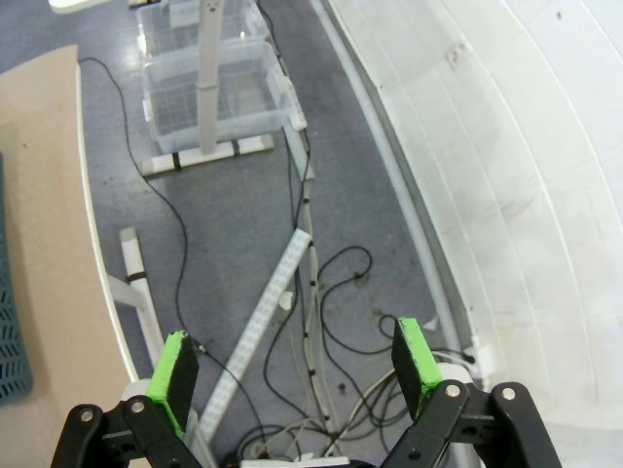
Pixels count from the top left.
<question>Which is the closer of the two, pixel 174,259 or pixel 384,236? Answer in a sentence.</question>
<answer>Pixel 174,259 sits closer.</answer>
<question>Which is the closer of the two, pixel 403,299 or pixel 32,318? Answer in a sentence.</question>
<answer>Pixel 32,318 sits closer.</answer>
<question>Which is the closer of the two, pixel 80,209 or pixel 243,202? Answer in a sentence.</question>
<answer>Pixel 80,209 sits closer.</answer>
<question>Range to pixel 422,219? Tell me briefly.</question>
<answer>Somewhere near 1.37 m.</answer>
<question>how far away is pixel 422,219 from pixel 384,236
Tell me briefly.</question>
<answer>Roughly 0.18 m.</answer>
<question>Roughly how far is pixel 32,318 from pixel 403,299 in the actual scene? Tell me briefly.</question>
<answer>Straight line: 1.23 m.</answer>
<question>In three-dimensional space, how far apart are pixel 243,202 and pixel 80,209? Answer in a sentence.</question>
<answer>They're about 0.96 m apart.</answer>
